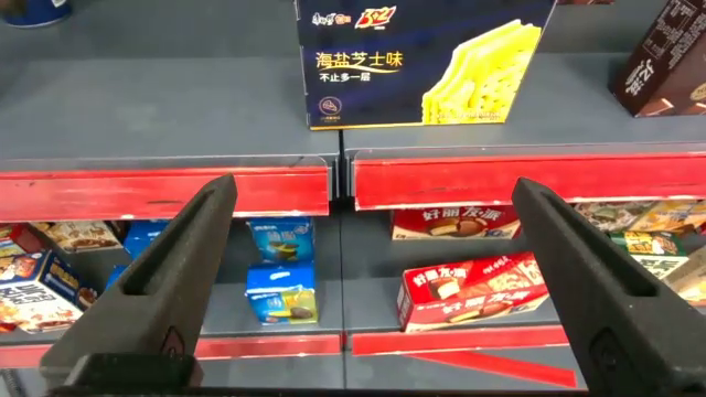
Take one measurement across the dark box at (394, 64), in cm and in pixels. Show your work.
Real span ≈ 16.2 cm
Edge pixels: (303, 64), (527, 64)
Apparent span = 527 - 303 = 224 px
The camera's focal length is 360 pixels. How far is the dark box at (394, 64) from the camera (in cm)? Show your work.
Distance from the camera = focal length × real span / apparent span = 360 × 16.2 / 224 = 26.0 cm
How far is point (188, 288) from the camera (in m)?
0.087
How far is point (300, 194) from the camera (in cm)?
29.2
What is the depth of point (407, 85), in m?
0.277
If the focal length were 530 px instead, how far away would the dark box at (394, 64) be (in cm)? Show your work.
Distance from the camera = focal length × real span / apparent span = 530 × 16.2 / 224 = 38.3 cm
